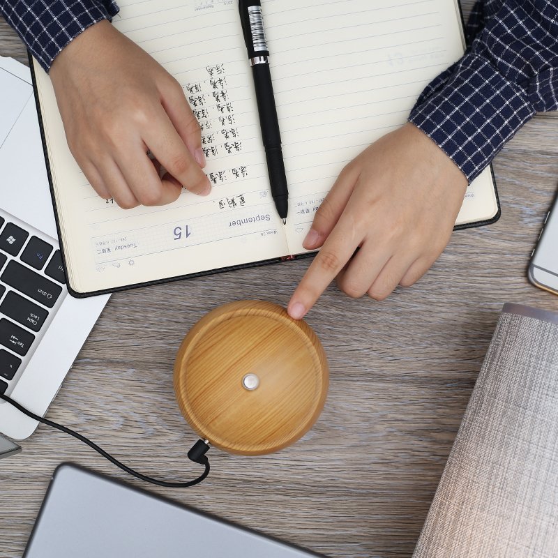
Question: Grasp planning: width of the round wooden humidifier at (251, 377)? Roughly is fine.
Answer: approximately 87 mm

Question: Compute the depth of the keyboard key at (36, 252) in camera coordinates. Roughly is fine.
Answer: approximately 489 mm

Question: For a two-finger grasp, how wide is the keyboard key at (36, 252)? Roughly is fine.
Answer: approximately 16 mm

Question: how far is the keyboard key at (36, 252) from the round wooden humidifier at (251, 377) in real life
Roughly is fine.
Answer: approximately 171 mm

